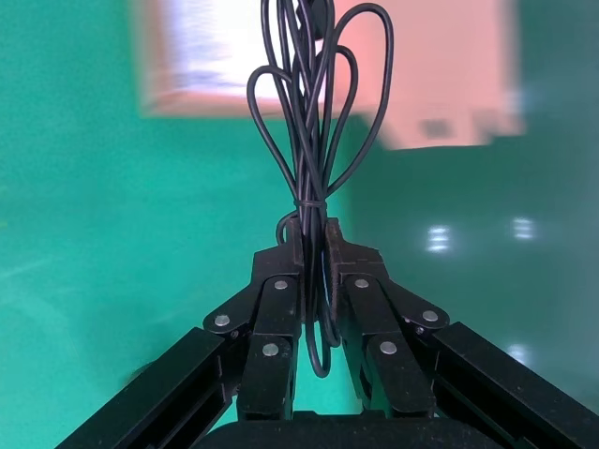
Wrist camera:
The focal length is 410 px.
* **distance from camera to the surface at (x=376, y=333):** 9.5 centimeters
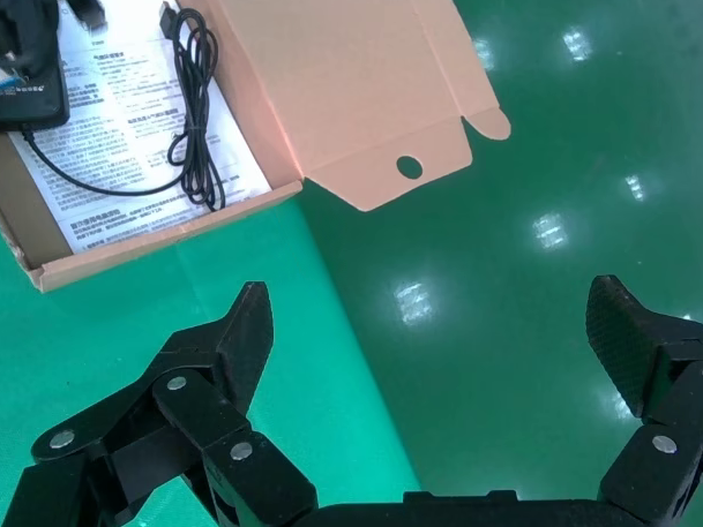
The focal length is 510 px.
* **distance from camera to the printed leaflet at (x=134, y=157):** 37.0 centimeters
